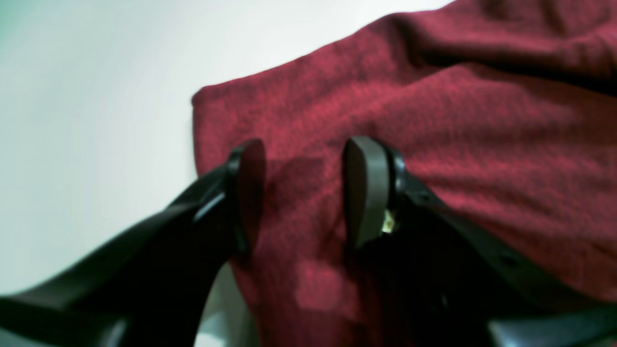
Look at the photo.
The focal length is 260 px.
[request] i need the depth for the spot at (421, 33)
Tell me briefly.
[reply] Close to 11.9 cm.
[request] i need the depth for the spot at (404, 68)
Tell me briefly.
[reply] Close to 12.4 cm.
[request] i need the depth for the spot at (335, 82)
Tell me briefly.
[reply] Close to 12.4 cm.
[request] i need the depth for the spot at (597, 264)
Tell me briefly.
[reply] Close to 9.1 cm.
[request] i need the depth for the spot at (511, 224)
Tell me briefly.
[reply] Close to 9.8 cm.
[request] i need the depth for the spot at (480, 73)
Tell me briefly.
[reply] Close to 11.3 cm.
